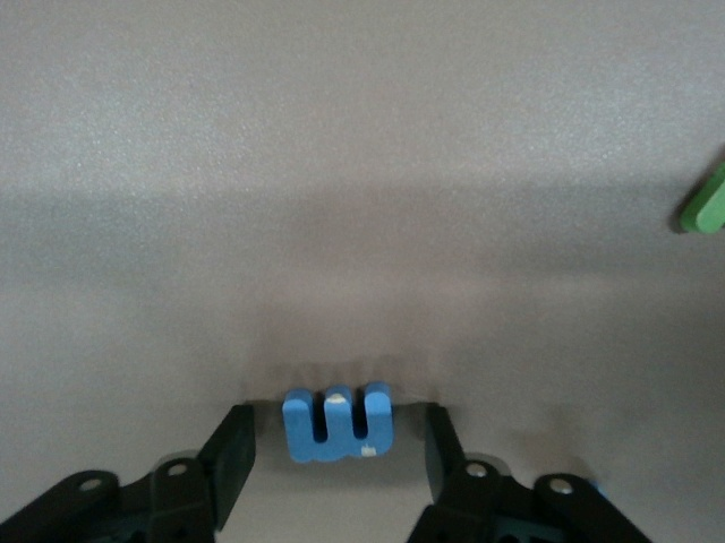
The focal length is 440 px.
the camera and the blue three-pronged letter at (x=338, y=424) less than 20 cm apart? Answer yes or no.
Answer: yes
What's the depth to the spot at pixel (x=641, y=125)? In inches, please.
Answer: Close to 5.2 in.
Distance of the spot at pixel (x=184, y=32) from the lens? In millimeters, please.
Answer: 130 mm or so.
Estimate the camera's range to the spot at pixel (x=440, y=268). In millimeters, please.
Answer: 143 mm from the camera.
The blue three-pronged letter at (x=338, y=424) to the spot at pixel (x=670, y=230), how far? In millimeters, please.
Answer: That's roughly 124 mm.
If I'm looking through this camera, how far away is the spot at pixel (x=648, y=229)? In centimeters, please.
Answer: It's roughly 13.9 cm from the lens.
